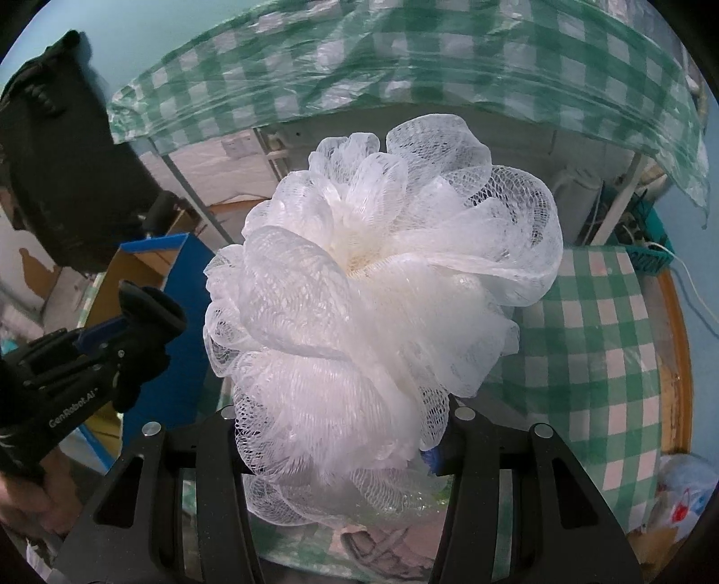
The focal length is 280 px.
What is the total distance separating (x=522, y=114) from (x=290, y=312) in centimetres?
33.4

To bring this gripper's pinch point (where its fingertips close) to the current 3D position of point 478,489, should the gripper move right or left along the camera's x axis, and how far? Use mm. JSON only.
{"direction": "right", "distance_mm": 28}

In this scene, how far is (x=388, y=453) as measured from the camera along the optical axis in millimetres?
66

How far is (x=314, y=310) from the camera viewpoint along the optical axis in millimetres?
74

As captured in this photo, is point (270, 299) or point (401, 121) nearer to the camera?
point (270, 299)

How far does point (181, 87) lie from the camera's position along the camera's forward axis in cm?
26.9

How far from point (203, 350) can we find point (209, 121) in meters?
0.326

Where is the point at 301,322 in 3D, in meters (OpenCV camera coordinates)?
(-0.012, 0.008, 0.073)

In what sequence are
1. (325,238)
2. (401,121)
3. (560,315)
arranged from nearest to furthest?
(325,238), (560,315), (401,121)

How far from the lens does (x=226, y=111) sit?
0.298 metres

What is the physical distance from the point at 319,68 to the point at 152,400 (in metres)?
0.414

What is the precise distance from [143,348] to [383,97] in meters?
0.326

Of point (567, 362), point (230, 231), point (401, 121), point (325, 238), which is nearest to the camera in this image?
point (325, 238)

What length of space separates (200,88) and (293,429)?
16.87 inches

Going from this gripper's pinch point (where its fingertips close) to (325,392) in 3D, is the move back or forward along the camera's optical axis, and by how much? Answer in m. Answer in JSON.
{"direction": "back", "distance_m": 0.061}

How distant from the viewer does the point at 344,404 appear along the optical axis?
0.067m

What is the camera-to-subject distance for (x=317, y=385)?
0.069 metres

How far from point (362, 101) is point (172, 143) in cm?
32.7

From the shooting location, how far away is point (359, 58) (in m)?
0.220

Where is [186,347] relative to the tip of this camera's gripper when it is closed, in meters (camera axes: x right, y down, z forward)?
(-0.196, 0.032, 0.159)

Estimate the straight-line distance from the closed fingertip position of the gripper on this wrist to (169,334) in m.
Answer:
0.139

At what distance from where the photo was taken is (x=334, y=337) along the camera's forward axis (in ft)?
0.238

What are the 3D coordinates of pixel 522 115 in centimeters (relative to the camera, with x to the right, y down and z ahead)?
(19.9, -20.2, 22.3)

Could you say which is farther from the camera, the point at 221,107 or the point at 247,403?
the point at 221,107

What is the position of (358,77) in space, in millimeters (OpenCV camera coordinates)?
(11, -235, 238)

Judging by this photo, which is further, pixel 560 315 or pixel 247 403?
pixel 560 315

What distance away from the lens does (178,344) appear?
10.82 inches
